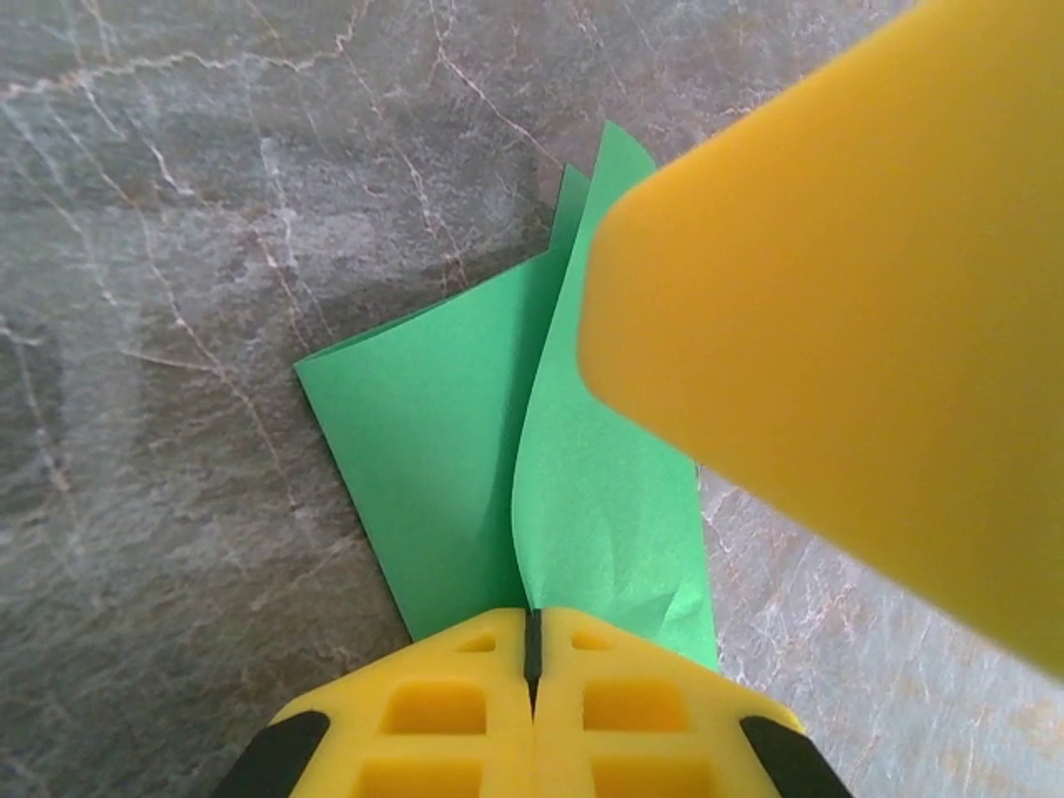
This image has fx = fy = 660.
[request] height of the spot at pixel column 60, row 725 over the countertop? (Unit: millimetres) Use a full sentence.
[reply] Relative to the countertop, the height of the spot at pixel column 60, row 725 is 0 mm.
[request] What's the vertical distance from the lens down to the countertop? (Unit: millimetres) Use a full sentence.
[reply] The camera is 76 mm above the countertop.
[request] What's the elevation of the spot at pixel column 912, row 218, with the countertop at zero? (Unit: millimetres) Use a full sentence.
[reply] Measured up from the countertop, the spot at pixel column 912, row 218 is at 66 mm.
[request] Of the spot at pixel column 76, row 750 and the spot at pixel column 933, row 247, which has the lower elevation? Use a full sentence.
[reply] The one that's lower is the spot at pixel column 76, row 750.
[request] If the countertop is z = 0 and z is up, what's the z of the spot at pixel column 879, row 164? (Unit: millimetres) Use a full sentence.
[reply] The spot at pixel column 879, row 164 is 65 mm above the countertop.
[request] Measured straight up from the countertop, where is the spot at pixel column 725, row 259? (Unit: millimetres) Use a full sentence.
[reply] Relative to the countertop, the height of the spot at pixel column 725, row 259 is 55 mm.
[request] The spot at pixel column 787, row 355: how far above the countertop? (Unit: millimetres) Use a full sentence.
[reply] Measured up from the countertop, the spot at pixel column 787, row 355 is at 59 mm.
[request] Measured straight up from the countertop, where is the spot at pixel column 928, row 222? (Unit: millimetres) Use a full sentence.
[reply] Measured up from the countertop, the spot at pixel column 928, row 222 is at 67 mm.
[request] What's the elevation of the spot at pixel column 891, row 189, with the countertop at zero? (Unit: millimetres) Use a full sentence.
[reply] Relative to the countertop, the height of the spot at pixel column 891, row 189 is 65 mm.
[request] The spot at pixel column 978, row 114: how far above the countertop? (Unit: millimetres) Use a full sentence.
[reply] The spot at pixel column 978, row 114 is 69 mm above the countertop.
